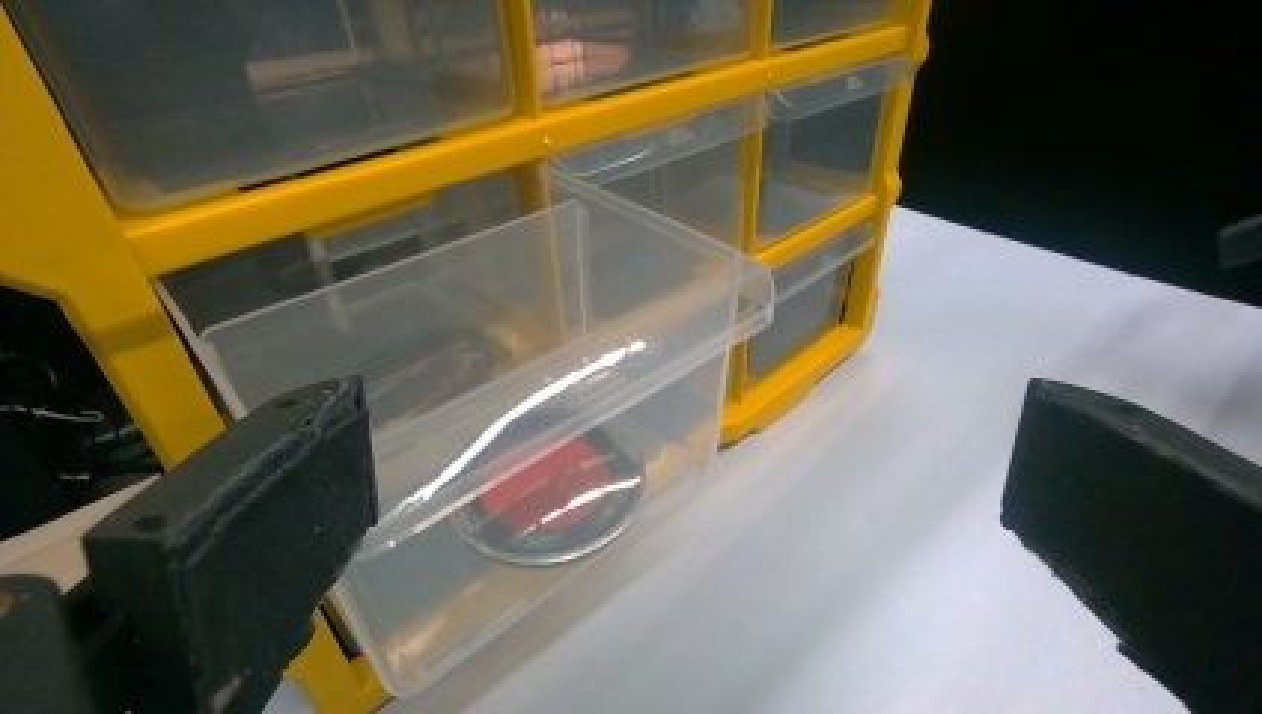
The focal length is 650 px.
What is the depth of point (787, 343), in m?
0.41
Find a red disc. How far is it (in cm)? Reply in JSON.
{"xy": [546, 498], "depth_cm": 17.1}
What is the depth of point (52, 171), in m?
0.13
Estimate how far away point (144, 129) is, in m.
0.15
